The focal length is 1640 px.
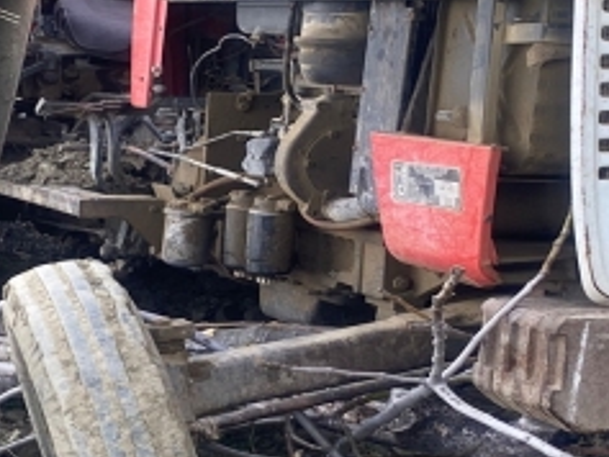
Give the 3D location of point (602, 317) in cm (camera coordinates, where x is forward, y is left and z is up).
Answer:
(321, -58, -17)

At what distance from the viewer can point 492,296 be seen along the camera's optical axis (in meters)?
3.77

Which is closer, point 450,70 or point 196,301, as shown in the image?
point 450,70

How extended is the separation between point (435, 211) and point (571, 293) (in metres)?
0.34

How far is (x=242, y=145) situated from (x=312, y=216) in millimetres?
602

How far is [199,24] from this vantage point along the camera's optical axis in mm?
4959

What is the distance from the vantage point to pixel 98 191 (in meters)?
5.07

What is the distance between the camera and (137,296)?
536 cm

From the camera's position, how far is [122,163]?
505 cm

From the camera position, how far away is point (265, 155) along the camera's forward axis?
4232mm

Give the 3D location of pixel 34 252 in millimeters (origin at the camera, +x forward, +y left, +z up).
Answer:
(6139, 1015, -92)

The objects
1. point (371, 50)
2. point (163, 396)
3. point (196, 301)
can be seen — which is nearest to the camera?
point (163, 396)

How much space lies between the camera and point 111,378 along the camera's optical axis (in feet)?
10.5

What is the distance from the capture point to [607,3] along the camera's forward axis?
3.27 m

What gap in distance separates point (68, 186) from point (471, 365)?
6.11 ft

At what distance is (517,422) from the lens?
3.81 m

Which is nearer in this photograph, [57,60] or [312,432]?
[312,432]

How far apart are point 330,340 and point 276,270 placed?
1.95ft

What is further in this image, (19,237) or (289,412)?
(19,237)

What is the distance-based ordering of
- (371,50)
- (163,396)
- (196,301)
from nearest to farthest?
(163,396) < (371,50) < (196,301)

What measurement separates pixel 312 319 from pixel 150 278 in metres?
1.10

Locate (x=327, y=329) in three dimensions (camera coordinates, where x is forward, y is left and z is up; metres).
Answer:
(4.08, -0.06, -0.25)

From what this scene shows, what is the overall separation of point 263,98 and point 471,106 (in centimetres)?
120
